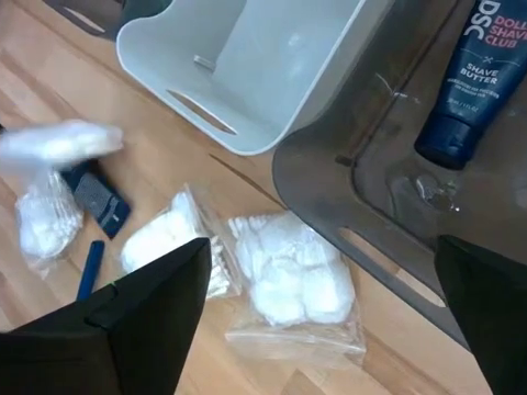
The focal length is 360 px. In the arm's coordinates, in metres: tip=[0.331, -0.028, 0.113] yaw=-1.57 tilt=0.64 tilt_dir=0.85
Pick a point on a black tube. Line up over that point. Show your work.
Black tube: at (486, 66)
Where the gripper would land: (414, 234)
Error right in the picture ≈ 0.041 m
Error up in the picture ≈ 0.089 m
Picture right, in the arm's axes = (cos(yaw), sin(yaw)) = (cos(-1.57), sin(-1.57)) = (0.001, -1.000)
Picture up, in the arm's axes = (-sin(yaw), cos(yaw)) = (1.000, 0.001)
Move = error right * picture right + error up * picture up = 0.041 * (0.001, -1.000) + 0.089 * (1.000, 0.001) = (0.089, -0.041) m
Target = tip + move = (0.331, -0.028) + (0.089, -0.041) = (0.420, -0.069) m
Distance to move = sqrt(0.089^2 + (-0.041)^2) = 0.098 m
Lined up already (within 0.02 m)? 0.098 >= 0.02, so no
